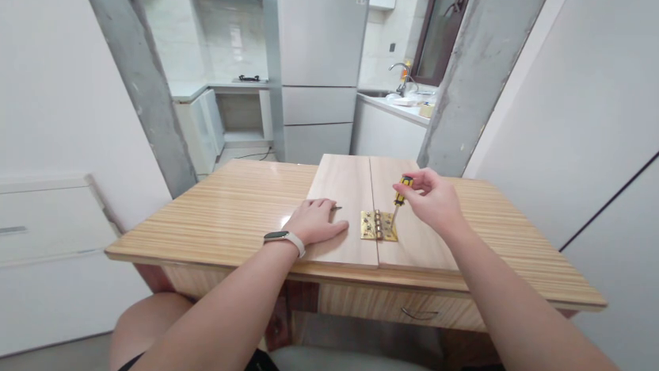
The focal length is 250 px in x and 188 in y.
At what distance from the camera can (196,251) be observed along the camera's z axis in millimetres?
489

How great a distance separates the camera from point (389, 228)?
531 mm

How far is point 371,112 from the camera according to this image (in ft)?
5.307

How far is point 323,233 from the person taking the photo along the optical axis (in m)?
0.477

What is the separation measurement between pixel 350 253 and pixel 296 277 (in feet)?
0.348

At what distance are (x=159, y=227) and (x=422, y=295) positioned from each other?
0.535 meters

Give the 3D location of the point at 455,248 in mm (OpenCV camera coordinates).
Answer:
(173, 112, 344)

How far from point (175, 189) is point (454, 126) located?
3.042 ft

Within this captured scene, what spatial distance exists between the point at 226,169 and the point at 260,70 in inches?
88.96

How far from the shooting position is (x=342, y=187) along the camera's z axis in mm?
683

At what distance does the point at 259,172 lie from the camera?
79.6 cm

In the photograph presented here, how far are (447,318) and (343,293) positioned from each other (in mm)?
219

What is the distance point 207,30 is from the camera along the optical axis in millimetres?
2216

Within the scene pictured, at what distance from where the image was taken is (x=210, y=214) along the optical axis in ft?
1.944

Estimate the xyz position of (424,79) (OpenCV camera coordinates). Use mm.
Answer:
(864, -1269, 2046)

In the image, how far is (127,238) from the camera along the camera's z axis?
523mm

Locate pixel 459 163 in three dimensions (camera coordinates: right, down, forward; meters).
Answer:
(0.494, -0.110, 0.897)
